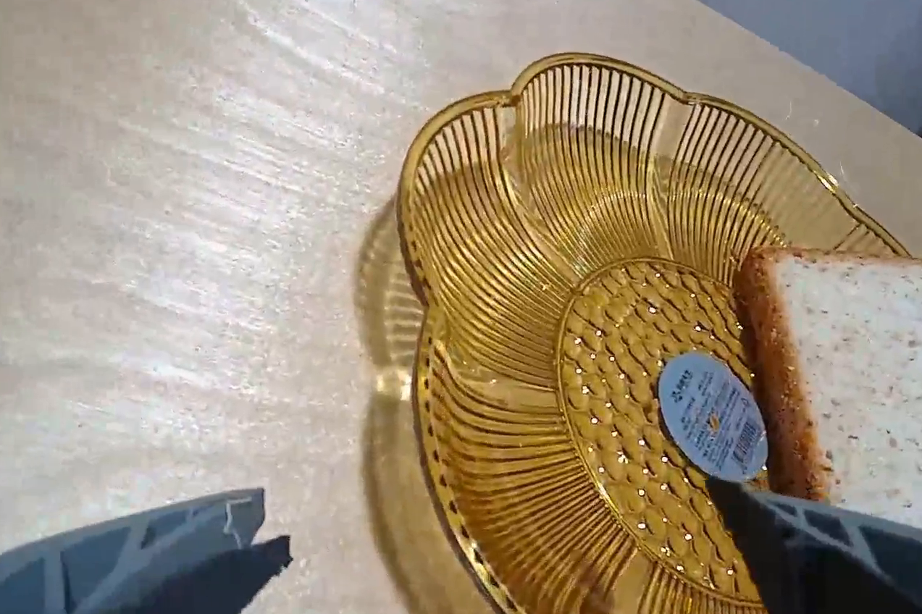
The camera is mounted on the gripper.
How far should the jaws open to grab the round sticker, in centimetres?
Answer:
4.0
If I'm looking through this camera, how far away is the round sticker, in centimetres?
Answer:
20.1
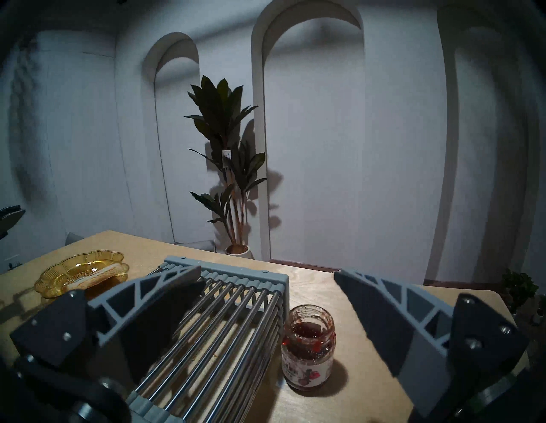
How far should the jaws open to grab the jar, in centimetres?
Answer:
5.1
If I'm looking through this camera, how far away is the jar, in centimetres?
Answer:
17.9
